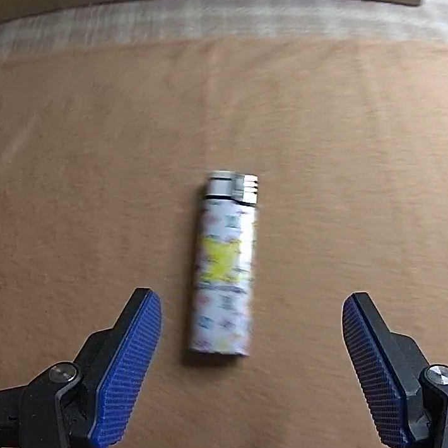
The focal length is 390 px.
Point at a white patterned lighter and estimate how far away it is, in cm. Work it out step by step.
Pixel: (224, 269)
Edge pixels: (192, 262), (252, 266)
Span in the image = √((252 − 192)² + (266 − 262)²) = 60 px
Actual span ≈ 2.5 cm
Distance from the camera = focal length × actual span ÷ span in the image = 390 × 2.5 ÷ 60 = 16.2 cm
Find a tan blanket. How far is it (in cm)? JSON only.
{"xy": [439, 206], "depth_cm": 18.6}
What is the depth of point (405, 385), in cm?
7.3
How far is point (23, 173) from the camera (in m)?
0.18
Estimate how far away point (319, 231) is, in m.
0.18
